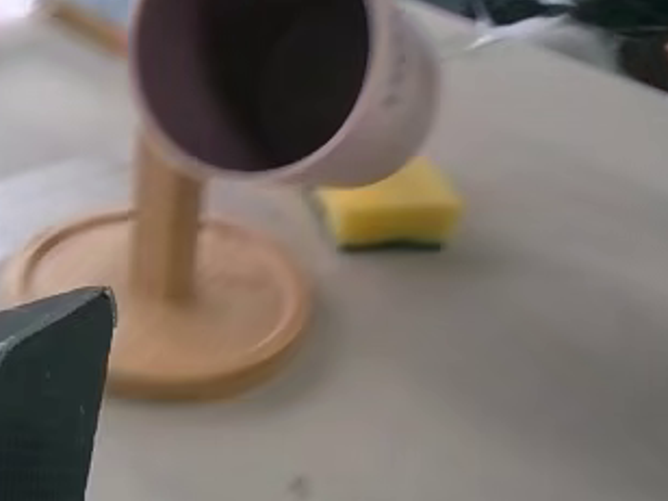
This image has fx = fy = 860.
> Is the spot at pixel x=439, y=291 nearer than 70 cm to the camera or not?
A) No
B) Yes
B
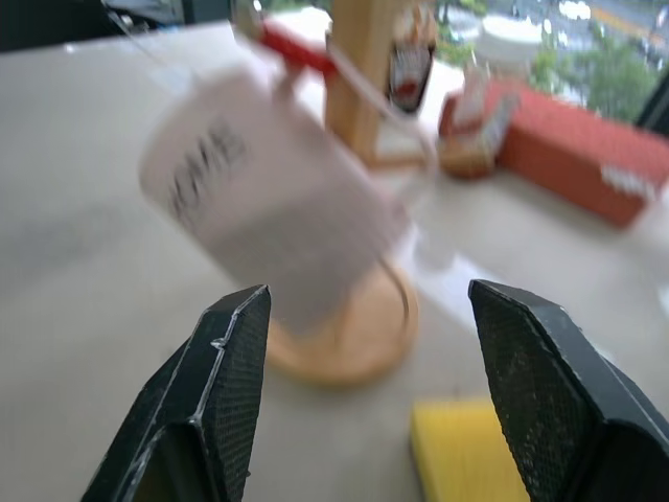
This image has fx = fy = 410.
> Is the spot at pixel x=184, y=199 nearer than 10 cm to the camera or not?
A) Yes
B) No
B
